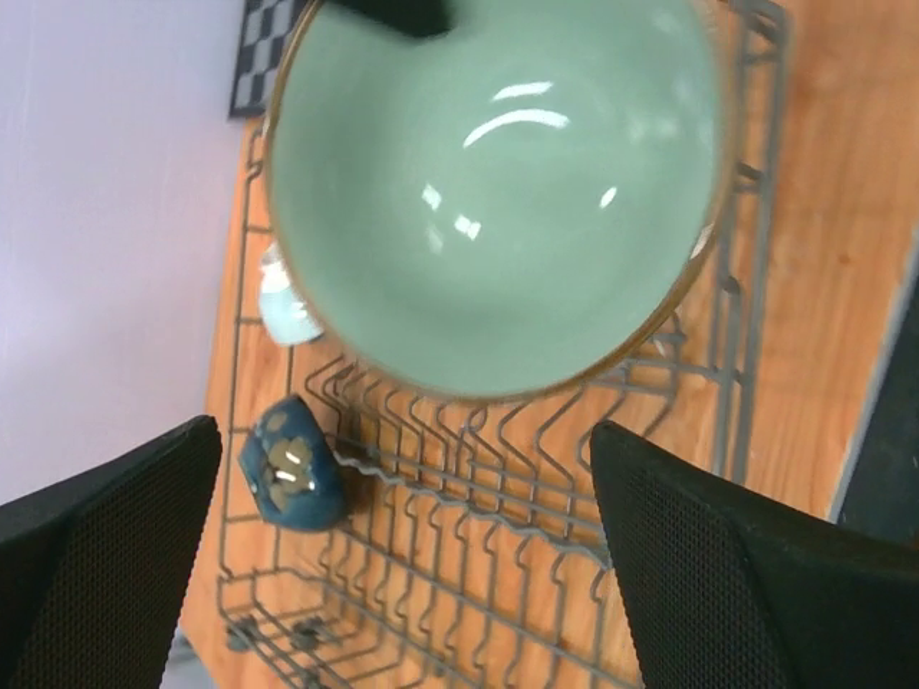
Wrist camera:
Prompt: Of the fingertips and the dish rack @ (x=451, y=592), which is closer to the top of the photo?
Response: The fingertips are nearer the top of the photo than the dish rack @ (x=451, y=592).

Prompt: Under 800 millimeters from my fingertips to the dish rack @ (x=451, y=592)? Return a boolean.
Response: true

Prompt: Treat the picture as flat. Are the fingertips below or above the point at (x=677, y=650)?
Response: In the picture, the fingertips are above the point at (x=677, y=650).

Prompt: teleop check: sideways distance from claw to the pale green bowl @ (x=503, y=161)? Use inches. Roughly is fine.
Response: Measured sideways from the fingers, the position of the pale green bowl @ (x=503, y=161) is 1 inch to the right.

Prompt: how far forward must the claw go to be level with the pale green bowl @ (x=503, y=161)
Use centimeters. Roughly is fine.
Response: In the gripper's forward direction, the gap from the tips to the pale green bowl @ (x=503, y=161) measures 7 centimeters.

